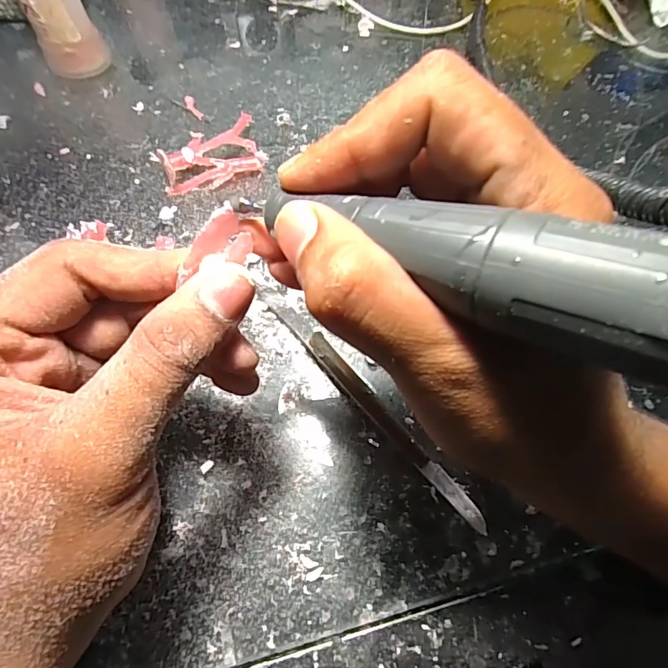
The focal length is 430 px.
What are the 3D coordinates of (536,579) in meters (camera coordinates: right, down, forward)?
(0.095, 0.115, 0.186)

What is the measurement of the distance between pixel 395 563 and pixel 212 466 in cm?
9.9

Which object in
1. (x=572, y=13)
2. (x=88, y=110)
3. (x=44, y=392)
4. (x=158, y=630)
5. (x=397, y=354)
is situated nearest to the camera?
(x=397, y=354)

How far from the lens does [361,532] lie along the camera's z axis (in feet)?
0.647

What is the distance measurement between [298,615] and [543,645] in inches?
4.27

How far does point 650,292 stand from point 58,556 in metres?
0.146

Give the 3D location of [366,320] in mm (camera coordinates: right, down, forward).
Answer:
(8, -2, 94)

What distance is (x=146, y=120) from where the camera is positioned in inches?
12.98

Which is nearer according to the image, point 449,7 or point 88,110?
point 88,110

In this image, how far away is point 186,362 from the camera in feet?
0.408

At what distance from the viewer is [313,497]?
0.673ft

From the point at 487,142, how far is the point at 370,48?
325 mm

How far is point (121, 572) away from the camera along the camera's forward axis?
125mm

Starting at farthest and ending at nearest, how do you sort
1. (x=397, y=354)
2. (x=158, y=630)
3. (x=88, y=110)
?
1. (x=88, y=110)
2. (x=158, y=630)
3. (x=397, y=354)

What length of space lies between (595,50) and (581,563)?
40.0 centimetres

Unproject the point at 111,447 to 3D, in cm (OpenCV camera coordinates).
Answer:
(-5.6, 3.0, 11.5)

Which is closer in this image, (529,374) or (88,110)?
(529,374)

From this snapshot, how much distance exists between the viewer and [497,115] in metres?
0.097

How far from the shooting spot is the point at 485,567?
0.623 ft

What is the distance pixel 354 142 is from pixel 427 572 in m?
0.178

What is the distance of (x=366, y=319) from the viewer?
94mm

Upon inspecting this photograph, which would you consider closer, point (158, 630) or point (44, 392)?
point (44, 392)

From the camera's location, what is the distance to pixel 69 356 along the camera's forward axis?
0.469 feet
